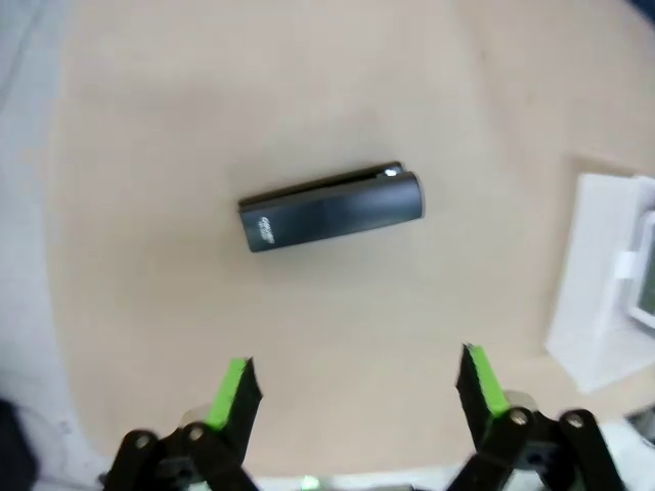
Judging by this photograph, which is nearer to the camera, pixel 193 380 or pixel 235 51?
pixel 235 51

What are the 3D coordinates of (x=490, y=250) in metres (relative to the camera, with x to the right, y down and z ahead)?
(0.143, -0.001, 0.305)

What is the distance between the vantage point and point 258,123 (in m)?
0.239

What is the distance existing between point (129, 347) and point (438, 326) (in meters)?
0.266

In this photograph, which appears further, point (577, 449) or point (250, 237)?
point (250, 237)

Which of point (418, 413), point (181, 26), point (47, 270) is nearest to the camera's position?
point (181, 26)

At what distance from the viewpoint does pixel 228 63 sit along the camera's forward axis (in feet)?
0.728

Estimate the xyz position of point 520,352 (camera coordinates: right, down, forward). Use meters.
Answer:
(0.207, 0.109, 0.351)

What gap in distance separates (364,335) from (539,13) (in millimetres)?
334

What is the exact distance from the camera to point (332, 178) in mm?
259

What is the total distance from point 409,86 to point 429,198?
0.287 ft

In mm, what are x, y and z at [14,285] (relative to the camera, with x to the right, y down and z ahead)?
(-263, 29, 232)

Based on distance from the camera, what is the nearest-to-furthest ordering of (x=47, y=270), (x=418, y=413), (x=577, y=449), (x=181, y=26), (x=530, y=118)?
(x=577, y=449)
(x=181, y=26)
(x=47, y=270)
(x=530, y=118)
(x=418, y=413)

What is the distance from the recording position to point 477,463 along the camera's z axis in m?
0.074

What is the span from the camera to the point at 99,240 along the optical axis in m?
0.239

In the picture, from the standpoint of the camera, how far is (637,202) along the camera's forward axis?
0.332 metres

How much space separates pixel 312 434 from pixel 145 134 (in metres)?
0.298

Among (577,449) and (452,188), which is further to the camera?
(452,188)

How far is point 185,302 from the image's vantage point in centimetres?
26.6

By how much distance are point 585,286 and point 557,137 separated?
14.3 centimetres

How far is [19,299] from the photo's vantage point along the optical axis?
9.29 inches

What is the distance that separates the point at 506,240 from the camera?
30.6 cm

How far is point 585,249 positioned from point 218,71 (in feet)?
1.147
